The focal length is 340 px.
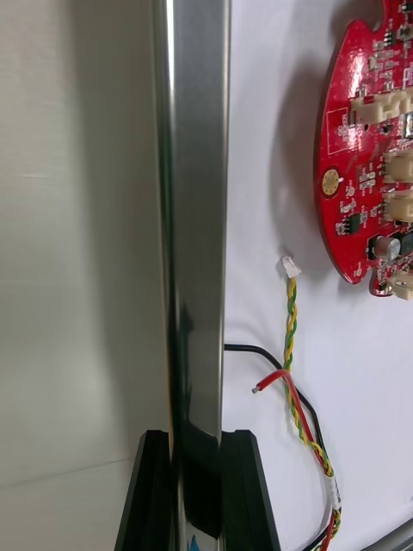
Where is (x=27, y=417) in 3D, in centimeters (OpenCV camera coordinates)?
(-5.7, 4.7, 11.2)

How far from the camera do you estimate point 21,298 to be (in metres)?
0.098

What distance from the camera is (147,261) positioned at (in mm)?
108

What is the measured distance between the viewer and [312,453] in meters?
0.182

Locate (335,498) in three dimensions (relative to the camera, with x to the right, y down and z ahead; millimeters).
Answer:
(83, 137, 206)

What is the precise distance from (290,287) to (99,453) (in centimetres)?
9.7

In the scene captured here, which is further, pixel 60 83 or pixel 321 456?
pixel 321 456

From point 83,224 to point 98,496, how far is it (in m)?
0.108

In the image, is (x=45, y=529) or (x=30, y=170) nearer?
(x=30, y=170)

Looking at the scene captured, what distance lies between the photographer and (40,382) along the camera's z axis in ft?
0.358

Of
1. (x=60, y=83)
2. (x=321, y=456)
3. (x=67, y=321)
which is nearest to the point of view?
(x=60, y=83)

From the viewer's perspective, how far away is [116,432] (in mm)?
127

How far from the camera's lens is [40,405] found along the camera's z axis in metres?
0.112

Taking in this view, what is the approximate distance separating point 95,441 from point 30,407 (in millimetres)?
28

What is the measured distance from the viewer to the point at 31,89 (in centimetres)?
8.2

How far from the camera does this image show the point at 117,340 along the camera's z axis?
0.114 metres

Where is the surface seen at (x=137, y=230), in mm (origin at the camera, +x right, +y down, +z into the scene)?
(-19, -14, 104)

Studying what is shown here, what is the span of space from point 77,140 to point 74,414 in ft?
0.293

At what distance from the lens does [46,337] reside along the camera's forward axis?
10.5 cm

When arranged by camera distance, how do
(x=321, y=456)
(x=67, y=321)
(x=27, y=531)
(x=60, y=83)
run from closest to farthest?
(x=60, y=83), (x=67, y=321), (x=27, y=531), (x=321, y=456)

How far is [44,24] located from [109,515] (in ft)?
0.557

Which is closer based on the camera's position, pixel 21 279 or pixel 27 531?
pixel 21 279
